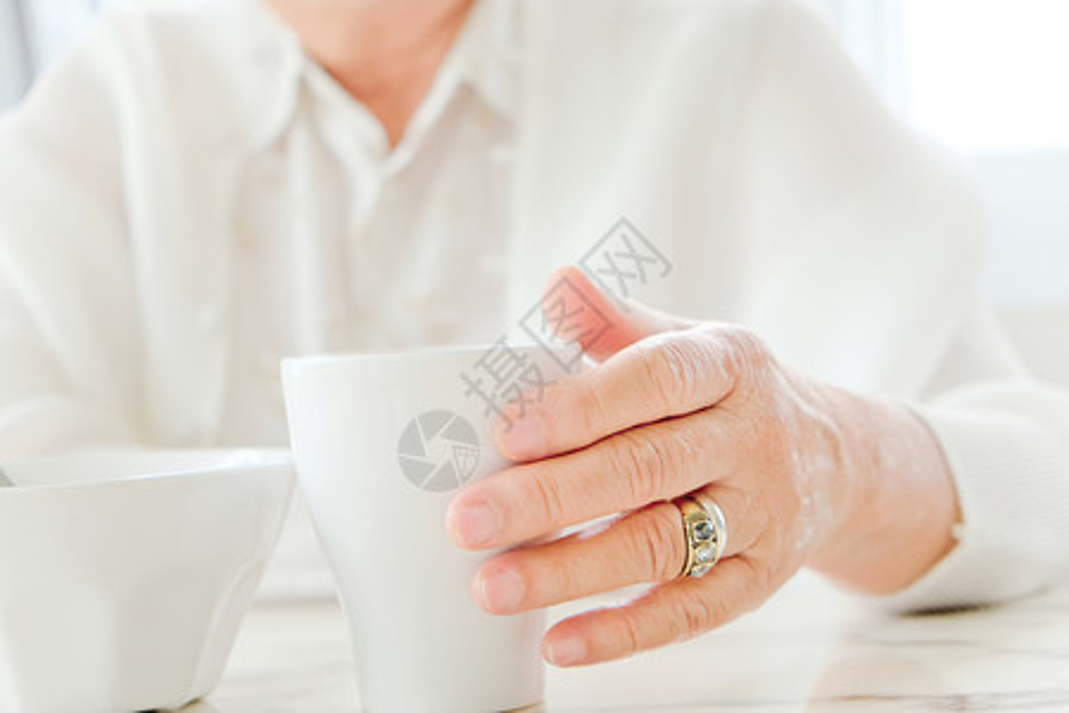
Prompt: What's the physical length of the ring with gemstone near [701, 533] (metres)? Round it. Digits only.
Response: 0.02

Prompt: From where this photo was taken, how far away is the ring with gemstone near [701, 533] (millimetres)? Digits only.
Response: 521

